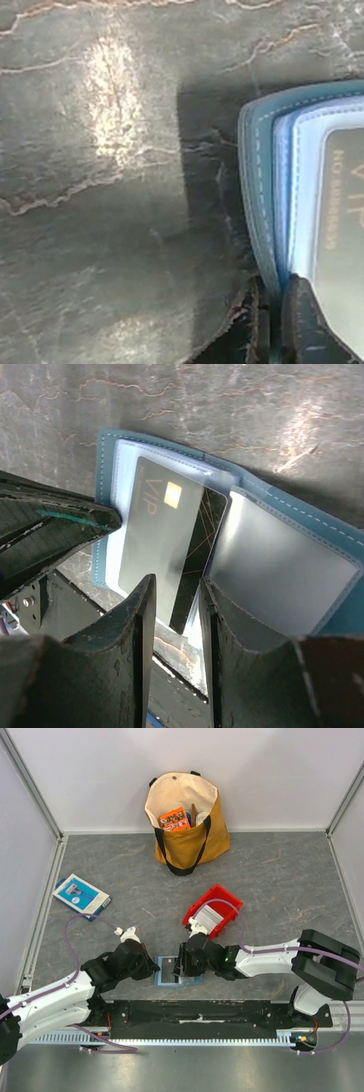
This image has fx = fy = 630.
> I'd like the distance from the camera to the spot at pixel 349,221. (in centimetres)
14.7
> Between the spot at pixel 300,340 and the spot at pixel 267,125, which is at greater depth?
spot at pixel 267,125
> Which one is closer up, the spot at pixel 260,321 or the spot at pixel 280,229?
spot at pixel 260,321
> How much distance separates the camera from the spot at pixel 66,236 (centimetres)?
13.7
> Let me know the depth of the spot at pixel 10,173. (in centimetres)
12.9
